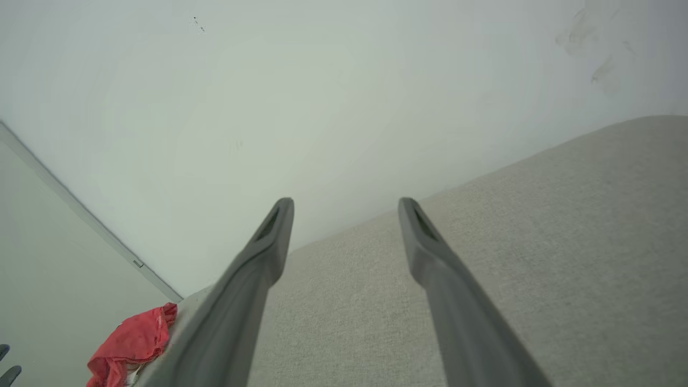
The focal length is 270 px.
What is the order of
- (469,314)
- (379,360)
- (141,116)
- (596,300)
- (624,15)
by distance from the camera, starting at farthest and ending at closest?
(141,116), (624,15), (379,360), (596,300), (469,314)

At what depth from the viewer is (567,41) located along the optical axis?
1.555 ft

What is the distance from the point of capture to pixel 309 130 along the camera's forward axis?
2.064ft

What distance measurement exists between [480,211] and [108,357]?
0.666 metres

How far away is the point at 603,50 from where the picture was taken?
0.469m

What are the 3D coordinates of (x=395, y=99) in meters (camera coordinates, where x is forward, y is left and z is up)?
(0.567, -0.115, 0.201)

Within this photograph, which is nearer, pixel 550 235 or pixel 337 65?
pixel 550 235

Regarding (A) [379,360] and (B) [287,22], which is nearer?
(A) [379,360]

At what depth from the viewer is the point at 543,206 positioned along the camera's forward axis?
310 millimetres

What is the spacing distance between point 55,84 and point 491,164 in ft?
3.783

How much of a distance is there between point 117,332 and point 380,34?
781 mm

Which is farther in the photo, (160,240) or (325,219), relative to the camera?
(160,240)

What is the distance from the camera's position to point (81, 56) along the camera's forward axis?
625 millimetres

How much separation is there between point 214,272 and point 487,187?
0.890 metres

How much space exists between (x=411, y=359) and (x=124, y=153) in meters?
0.902

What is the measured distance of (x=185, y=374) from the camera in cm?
5.2

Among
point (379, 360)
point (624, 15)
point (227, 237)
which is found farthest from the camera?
point (227, 237)

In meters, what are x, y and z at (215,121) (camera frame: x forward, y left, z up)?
(0.655, 0.320, 0.177)

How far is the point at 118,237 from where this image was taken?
0.905 m

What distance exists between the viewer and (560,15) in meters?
0.458

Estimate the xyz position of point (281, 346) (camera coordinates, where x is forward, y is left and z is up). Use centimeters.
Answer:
(33.3, 7.9, -20.0)

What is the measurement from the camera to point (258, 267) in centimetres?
8.0

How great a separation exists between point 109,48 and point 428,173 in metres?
0.833
